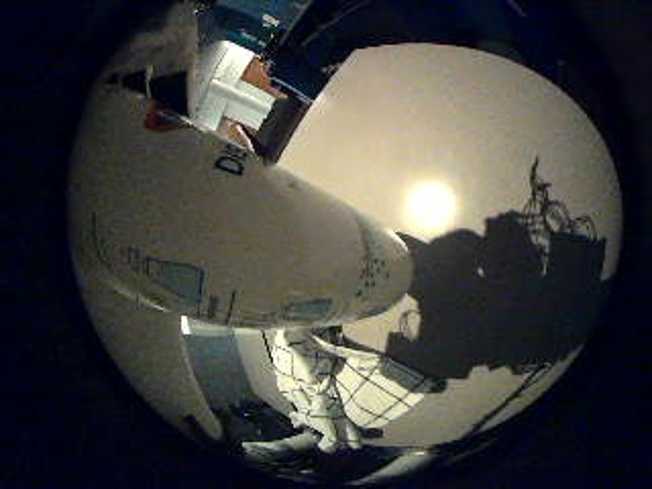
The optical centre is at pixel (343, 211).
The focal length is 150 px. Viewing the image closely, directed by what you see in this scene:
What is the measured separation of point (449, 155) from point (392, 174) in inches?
2.79

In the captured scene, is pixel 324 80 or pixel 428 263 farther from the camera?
pixel 324 80

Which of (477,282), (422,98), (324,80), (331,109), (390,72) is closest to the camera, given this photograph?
(477,282)

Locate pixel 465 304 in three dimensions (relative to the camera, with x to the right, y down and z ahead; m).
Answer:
(0.106, 0.087, 0.098)

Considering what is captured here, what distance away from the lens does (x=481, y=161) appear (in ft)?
0.374

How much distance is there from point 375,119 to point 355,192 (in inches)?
4.95

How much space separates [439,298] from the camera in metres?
0.117

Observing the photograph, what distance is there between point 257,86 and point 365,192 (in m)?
6.005

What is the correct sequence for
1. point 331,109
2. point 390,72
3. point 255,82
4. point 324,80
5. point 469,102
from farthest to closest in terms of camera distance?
point 255,82 > point 324,80 > point 331,109 > point 390,72 > point 469,102

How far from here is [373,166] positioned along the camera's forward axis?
210 millimetres

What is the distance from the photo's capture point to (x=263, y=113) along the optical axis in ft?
14.521

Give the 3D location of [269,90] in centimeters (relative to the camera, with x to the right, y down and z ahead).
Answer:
(-254.4, -385.4, 399.3)

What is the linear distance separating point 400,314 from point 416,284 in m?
0.040

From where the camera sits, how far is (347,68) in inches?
13.56

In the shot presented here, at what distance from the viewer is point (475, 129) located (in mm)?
120

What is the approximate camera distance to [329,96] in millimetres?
368

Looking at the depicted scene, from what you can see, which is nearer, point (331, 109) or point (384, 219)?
point (384, 219)

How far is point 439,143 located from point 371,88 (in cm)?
19.6

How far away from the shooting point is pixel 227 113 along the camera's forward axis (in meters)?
3.705

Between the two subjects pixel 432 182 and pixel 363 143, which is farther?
pixel 363 143

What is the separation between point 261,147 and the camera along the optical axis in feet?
11.756

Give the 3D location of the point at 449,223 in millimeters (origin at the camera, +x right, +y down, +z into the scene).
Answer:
(98, 16, 129)

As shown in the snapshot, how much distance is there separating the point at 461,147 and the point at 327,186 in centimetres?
21.4
